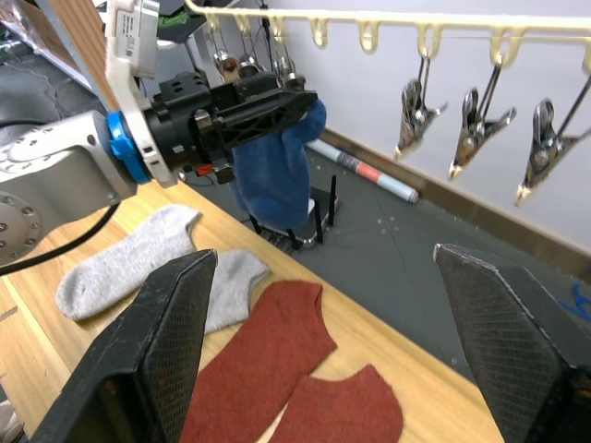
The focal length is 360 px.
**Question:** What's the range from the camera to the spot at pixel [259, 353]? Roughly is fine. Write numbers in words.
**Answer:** Fourteen inches.

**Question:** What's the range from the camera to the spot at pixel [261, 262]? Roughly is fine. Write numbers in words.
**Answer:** Sixteen inches.

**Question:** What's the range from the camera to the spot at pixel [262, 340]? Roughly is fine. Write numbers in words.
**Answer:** Fourteen inches.

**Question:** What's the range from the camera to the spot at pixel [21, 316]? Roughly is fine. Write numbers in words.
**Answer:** Sixteen inches.

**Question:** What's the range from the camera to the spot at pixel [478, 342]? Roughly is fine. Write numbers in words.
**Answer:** Three inches.

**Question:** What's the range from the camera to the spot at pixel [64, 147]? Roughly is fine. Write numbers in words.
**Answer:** Eight inches.

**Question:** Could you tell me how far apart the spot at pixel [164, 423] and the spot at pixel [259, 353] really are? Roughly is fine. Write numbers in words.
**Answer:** Twelve inches.

